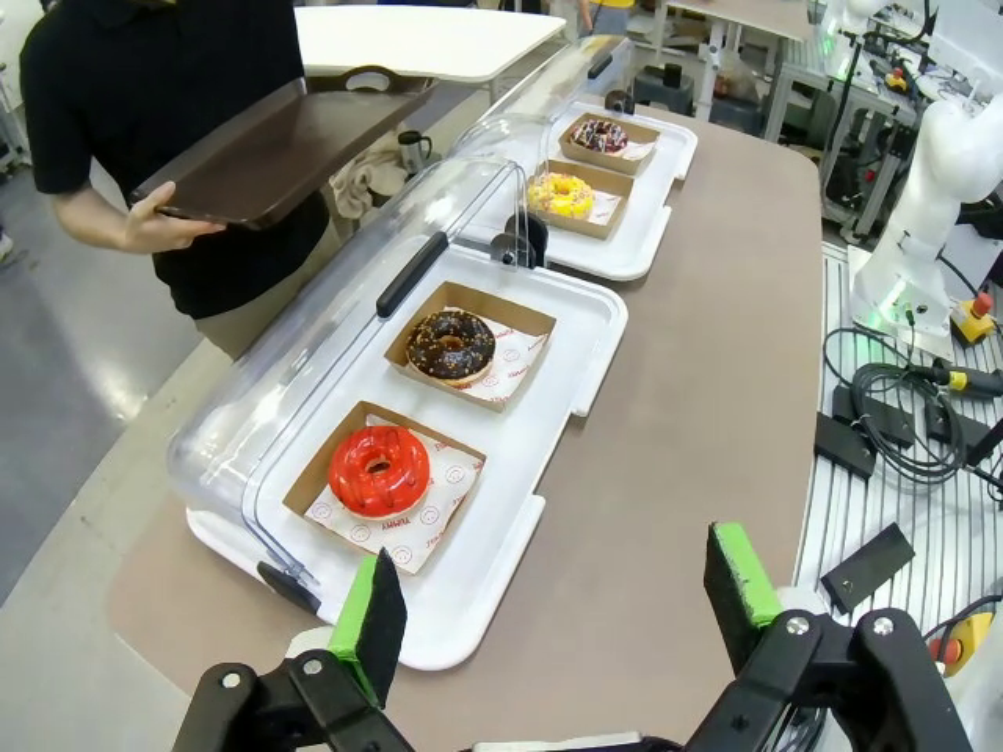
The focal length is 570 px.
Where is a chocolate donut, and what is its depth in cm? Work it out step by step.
Pixel: (450, 345)
Edges: (414, 329), (489, 361)
Size in pixels = sqrt((489 - 414)^2 + (361 - 329)^2) = 82 px
Actual size: about 8.9 cm
Depth = focal length * actual size / size in pixels = 570 * 8.9 / 82 = 61.9 cm
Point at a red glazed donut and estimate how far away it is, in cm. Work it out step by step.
Pixel: (378, 477)
Edges: (329, 473), (428, 473)
Size in pixels = 428 - 329 = 99 px
Actual size: about 8.9 cm
Depth = focal length * actual size / size in pixels = 570 * 8.9 / 99 = 51.2 cm
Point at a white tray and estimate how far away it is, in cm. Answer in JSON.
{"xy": [455, 596], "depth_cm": 45.2}
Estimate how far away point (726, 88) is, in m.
2.199
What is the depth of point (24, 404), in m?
1.630
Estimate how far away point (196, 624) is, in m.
0.429
